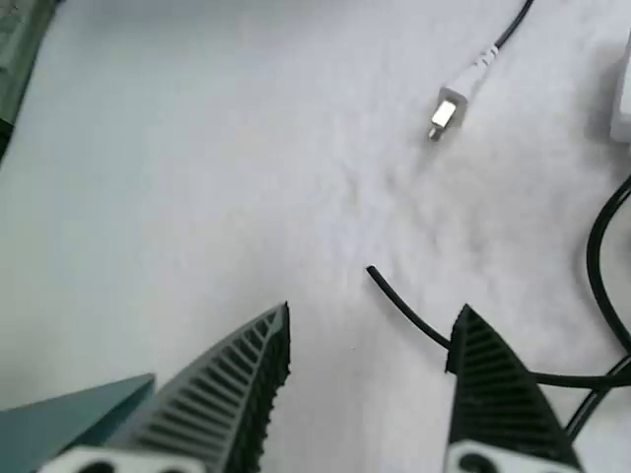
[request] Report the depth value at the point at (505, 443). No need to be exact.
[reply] Its depth is about 8 cm.
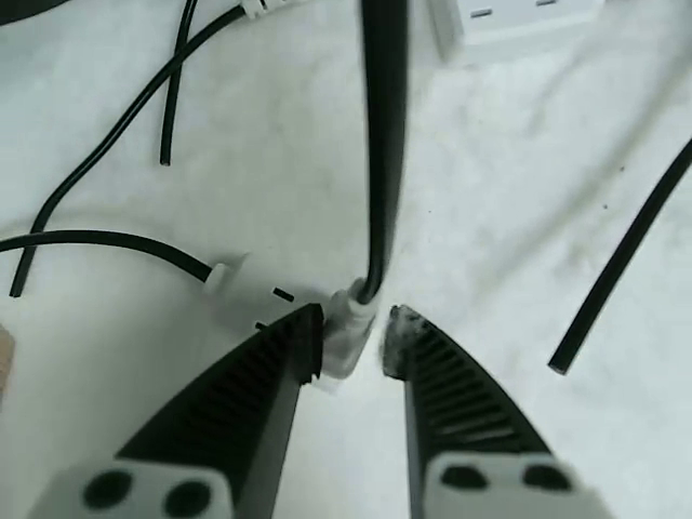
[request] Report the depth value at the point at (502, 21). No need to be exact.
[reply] Its depth is about 16 cm.
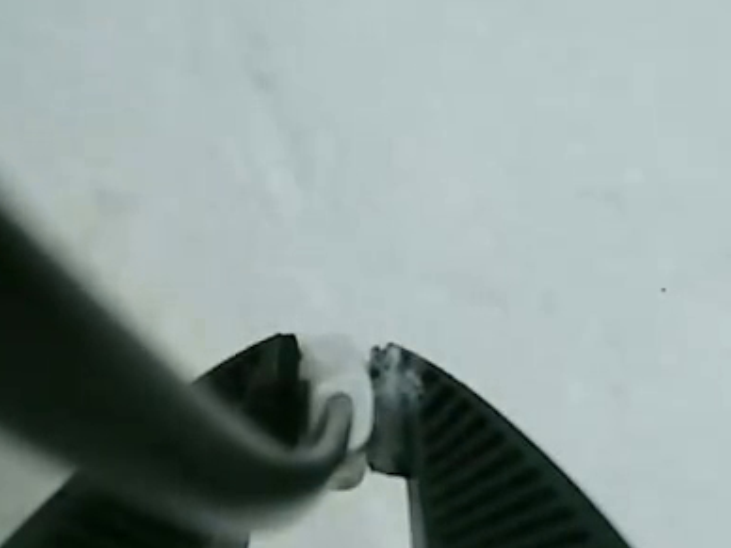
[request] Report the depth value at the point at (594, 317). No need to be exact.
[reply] Its depth is about 23 cm.
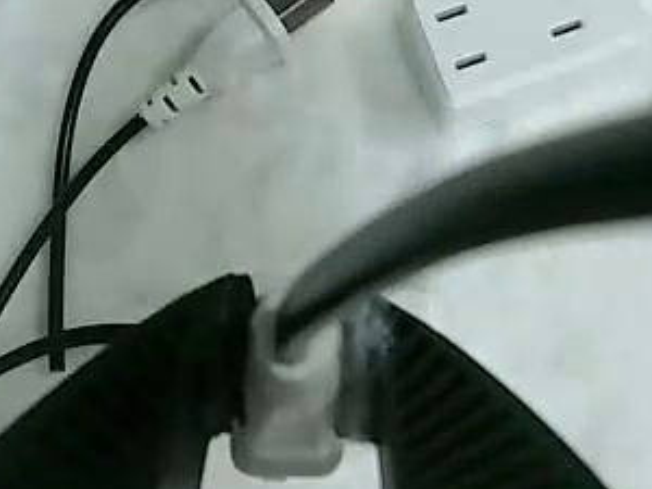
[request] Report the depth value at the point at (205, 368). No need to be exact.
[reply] Its depth is about 12 cm.
